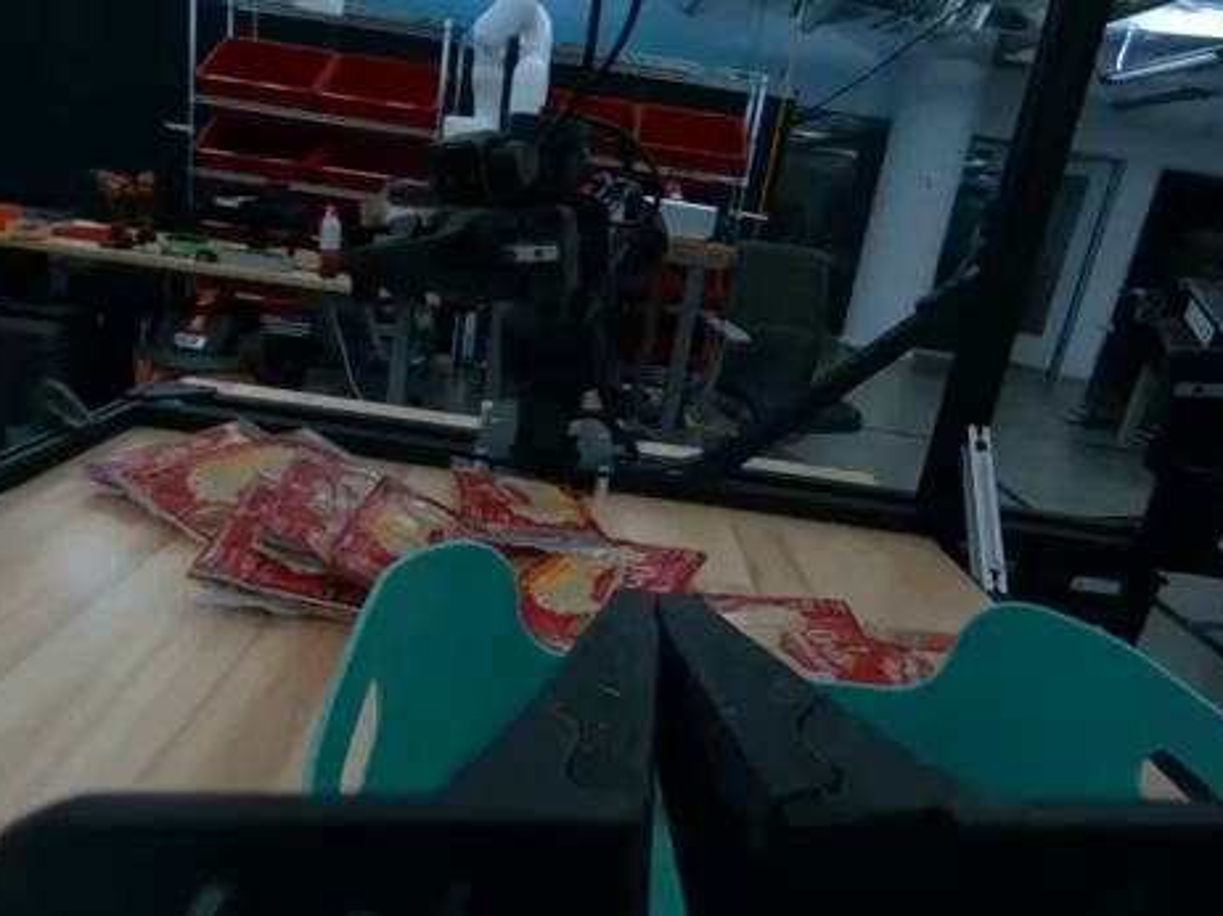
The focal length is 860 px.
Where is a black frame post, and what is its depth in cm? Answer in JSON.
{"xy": [1062, 62], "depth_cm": 64.9}
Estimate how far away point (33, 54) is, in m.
3.825
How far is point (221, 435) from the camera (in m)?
0.703
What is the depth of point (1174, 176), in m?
5.015
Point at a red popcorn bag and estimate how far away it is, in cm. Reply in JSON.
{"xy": [520, 512], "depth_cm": 64.6}
